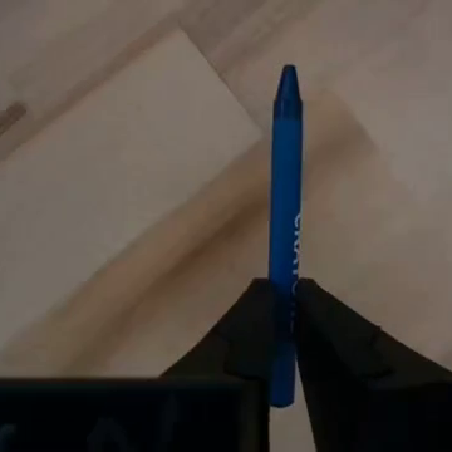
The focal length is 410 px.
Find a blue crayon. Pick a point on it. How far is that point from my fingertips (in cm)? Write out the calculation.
Where the fingertips would meet: at (288, 301), depth ≈ 11.0 cm
Blue crayon: at (288, 108), depth ≈ 9.8 cm
Ahead = object depth - fingertip depth = 9.8 - 11.0 = -1.2 cm
Right of the fingertips ≈ -0.1 cm
Down from the fingertips ≈ -4.8 cm
Total distance = sqrt(ahead^2 + right^2 + down^2) = sqrt((-1.2)^2 + (-0.1)^2 + (-4.8)^2) = 4.9 cm
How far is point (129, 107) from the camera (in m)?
0.117
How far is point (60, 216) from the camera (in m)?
0.118
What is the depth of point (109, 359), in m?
0.123
